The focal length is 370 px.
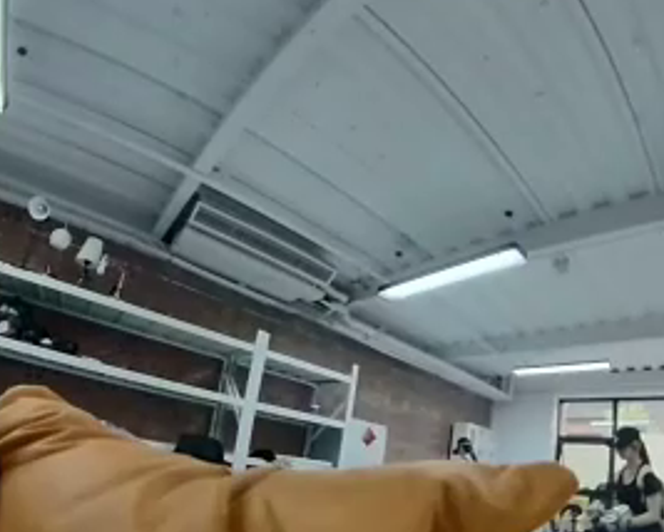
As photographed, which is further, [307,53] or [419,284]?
[419,284]

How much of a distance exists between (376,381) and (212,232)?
250.7cm

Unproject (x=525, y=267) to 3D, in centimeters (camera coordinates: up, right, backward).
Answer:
(5.4, 160.0, -295.7)

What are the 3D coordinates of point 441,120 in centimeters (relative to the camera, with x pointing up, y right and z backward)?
(78.3, 55.5, -198.2)

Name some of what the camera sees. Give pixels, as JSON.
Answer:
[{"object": "pillow", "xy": [177, 515]}]

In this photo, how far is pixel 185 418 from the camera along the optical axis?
2741mm

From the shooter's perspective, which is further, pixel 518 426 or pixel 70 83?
pixel 518 426

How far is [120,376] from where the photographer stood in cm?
210.9

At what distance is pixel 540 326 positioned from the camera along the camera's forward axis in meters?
3.851

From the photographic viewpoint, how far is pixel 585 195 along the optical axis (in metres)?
2.119

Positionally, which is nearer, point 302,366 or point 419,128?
point 419,128

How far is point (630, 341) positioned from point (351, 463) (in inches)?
120.53

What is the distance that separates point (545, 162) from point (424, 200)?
81.0 cm

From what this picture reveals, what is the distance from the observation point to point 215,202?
2645 millimetres

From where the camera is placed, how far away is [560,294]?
124.64 inches

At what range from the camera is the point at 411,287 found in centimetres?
282.8

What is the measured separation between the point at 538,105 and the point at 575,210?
0.862 metres

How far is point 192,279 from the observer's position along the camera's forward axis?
10.483 feet
